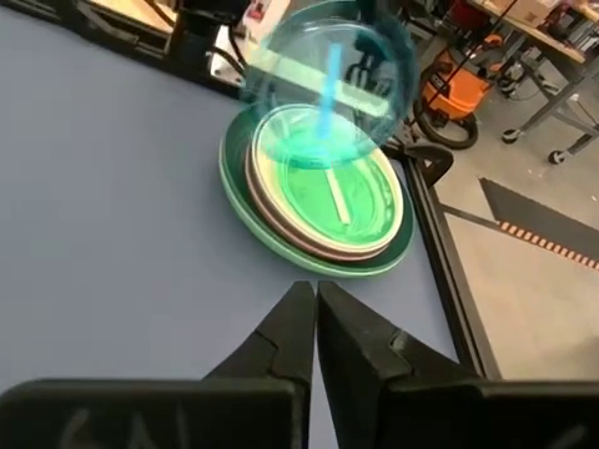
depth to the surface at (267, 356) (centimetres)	6
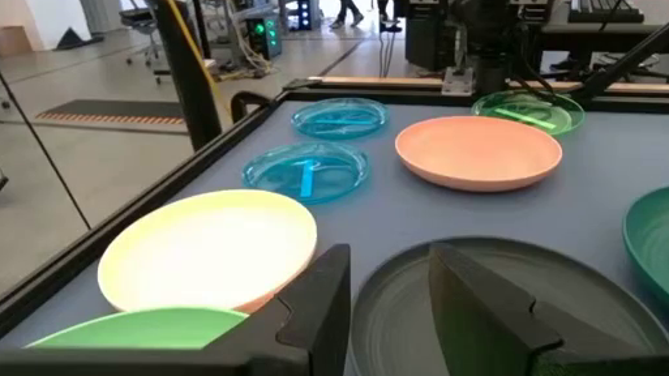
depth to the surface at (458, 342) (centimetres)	8
